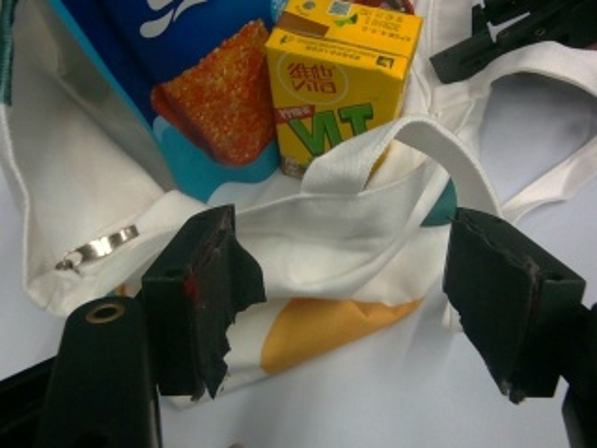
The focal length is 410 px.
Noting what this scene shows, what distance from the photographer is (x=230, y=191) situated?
0.884ft

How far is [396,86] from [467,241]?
0.103 metres

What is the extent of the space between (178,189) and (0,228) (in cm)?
14.3

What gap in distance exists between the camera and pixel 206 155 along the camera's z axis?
23.7 cm

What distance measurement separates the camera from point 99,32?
14.4 centimetres

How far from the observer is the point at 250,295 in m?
0.113

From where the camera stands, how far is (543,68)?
22.1 centimetres

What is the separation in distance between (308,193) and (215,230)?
0.067 meters

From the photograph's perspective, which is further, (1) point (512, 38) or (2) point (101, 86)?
(1) point (512, 38)

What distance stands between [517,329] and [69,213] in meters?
0.180

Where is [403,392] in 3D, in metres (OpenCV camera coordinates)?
(0.056, 0.090, 0.215)

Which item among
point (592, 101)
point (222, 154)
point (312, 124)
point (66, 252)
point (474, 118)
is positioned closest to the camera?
point (66, 252)

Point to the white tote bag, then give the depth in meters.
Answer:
(86, 168), 0.194 meters

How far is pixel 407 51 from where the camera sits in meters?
0.173

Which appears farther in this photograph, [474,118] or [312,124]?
[474,118]

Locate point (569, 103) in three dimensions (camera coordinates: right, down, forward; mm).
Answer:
(201, -89, 294)

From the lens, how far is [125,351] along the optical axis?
0.062 meters

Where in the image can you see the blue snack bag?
[142,56]

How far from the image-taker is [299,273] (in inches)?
6.91
